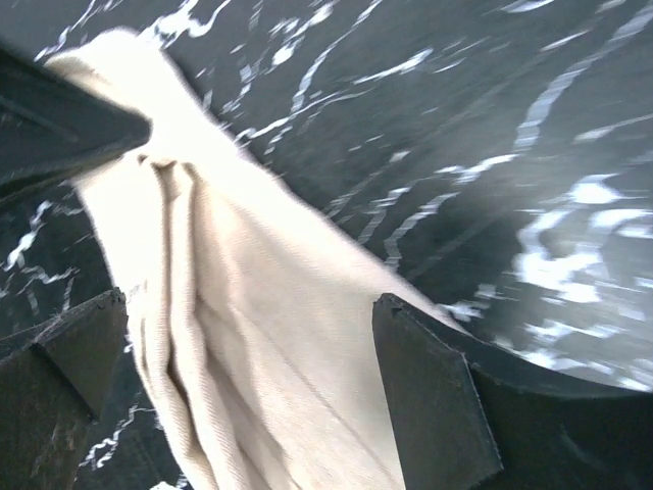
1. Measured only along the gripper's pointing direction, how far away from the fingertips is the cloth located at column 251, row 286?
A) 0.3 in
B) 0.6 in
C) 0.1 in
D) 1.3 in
D) 1.3 in
